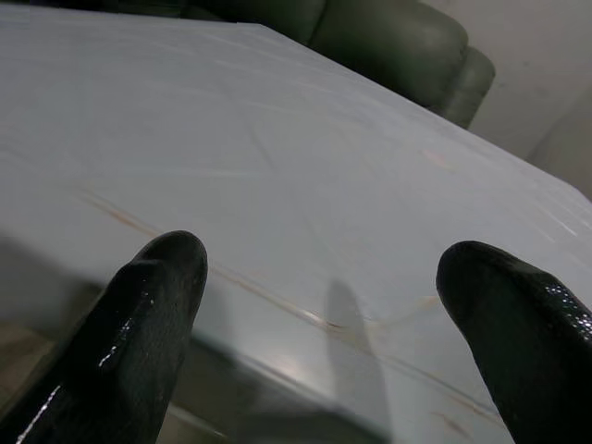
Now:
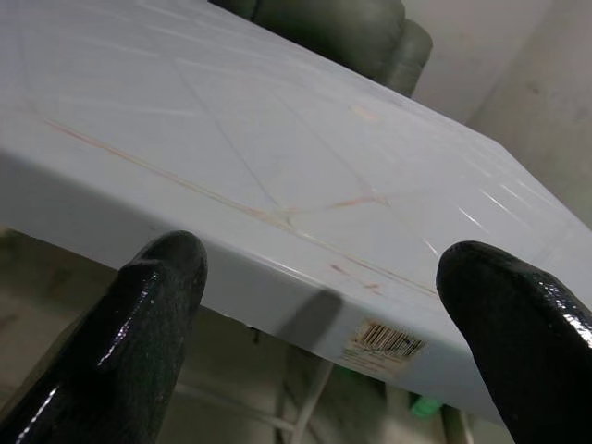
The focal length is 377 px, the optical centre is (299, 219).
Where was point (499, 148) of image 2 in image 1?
[578, 196]
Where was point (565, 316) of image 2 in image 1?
on the gripper
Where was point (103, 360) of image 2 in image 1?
on the gripper
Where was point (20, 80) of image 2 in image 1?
[73, 144]
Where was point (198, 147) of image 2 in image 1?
[268, 227]
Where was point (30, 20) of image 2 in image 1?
[94, 64]
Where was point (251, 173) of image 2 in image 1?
[329, 262]
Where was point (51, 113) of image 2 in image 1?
[101, 190]
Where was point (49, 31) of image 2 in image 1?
[112, 76]
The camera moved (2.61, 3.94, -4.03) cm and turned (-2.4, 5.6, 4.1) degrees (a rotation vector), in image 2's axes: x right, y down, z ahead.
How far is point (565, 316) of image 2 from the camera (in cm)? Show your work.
In image 1: it moves with the camera, so can't triangulate
Depth ≈ 6.4 cm
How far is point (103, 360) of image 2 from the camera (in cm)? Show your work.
In image 1: it moves with the camera, so can't triangulate
Depth ≈ 5.6 cm
